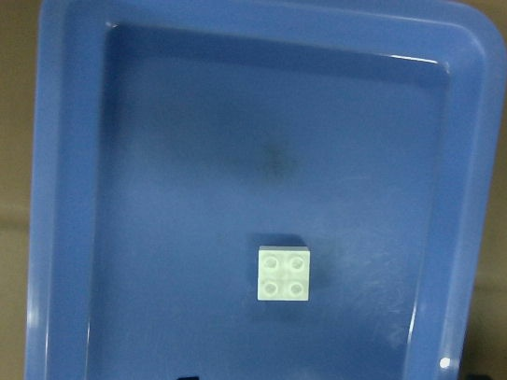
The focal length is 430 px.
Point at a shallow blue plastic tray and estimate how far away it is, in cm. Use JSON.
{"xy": [210, 130], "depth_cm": 30.6}
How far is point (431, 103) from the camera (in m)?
0.311
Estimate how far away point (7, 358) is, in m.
0.320
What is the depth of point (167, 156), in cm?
30.7
